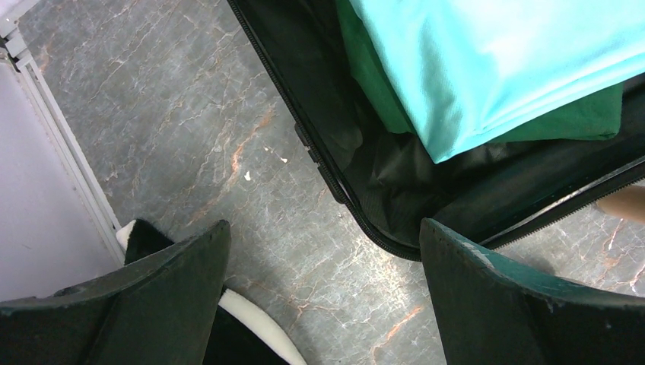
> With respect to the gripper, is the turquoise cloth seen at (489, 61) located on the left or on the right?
Right.
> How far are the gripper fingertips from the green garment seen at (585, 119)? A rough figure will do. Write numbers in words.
Twenty-one centimetres.
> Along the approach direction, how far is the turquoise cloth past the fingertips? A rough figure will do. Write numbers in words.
Fifteen centimetres.
